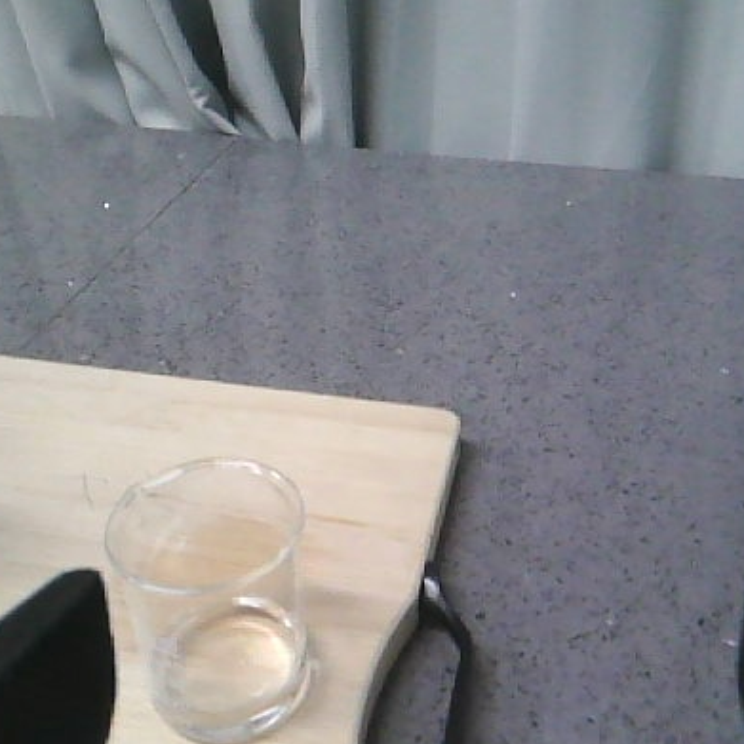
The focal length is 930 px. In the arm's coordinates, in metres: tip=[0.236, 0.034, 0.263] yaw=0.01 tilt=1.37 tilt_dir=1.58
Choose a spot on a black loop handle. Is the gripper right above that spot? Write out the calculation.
Black loop handle: pixel (436, 613)
Spot straight below the gripper: below the image
Error right in the image ≈ -0.002 m
Error up in the image ≈ 0.132 m
Image right, in the arm's axes = (cos(yaw), sin(yaw)) = (cos(0.01), sin(0.01)) = (1.000, 0.010)
Image up, in the arm's axes = (-sin(yaw), cos(yaw)) = (-0.010, 1.000)
Move = error right × image right + error up × image up = -0.002 × (1.000, 0.010) + 0.132 × (-0.010, 1.000) = (-0.003, 0.132) m
Target = tip + move = (0.236, 0.034) + (-0.003, 0.132) = (0.233, 0.166) m
Distance to move = √((-0.003)² + 0.132²) = 0.132 m
Lined up (within 0.02 m)? 0.132 ≥ 0.02, so no
